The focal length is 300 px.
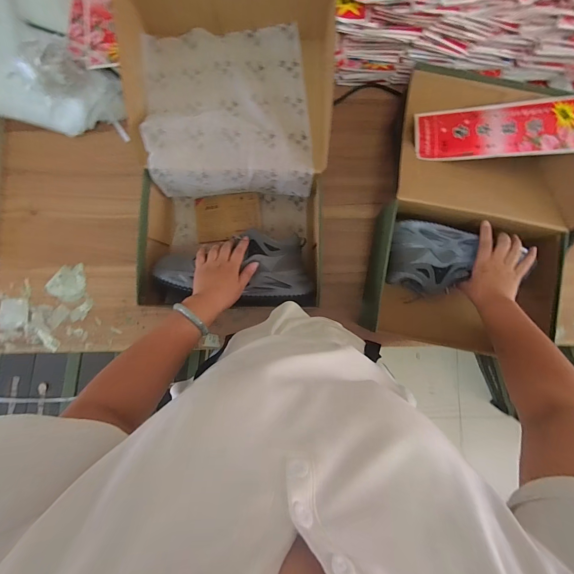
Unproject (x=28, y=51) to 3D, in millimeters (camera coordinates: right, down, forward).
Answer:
(-480, -441, 546)

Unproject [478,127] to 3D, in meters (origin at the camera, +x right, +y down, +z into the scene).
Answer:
(0.394, -0.329, 0.588)

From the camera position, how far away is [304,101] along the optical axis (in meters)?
0.530

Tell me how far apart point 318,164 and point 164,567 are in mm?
528

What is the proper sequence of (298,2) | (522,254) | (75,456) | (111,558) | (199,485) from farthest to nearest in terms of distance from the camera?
(522,254) > (298,2) > (75,456) > (199,485) > (111,558)

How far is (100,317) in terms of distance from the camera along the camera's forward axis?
655 millimetres

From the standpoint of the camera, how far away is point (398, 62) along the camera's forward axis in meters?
0.594

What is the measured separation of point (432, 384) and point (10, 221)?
1591 millimetres

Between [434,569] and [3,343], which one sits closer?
[434,569]

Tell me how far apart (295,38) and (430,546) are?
697mm

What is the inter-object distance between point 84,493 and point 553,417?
16.64 inches

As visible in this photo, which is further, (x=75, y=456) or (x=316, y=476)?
(x=75, y=456)

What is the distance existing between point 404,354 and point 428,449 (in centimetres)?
127.4

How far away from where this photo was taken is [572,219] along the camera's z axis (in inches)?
20.83

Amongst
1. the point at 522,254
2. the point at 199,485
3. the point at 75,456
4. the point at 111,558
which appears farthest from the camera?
the point at 522,254

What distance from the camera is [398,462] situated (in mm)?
213

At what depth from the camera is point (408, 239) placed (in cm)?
56.1

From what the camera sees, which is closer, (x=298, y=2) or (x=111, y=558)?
(x=111, y=558)

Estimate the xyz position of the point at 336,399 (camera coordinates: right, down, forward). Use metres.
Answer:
(0.041, 0.091, 0.251)

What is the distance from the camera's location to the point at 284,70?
20.90 inches

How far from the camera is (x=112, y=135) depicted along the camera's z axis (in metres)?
0.679

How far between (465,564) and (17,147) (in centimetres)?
97.6

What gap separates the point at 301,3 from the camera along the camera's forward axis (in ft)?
1.470
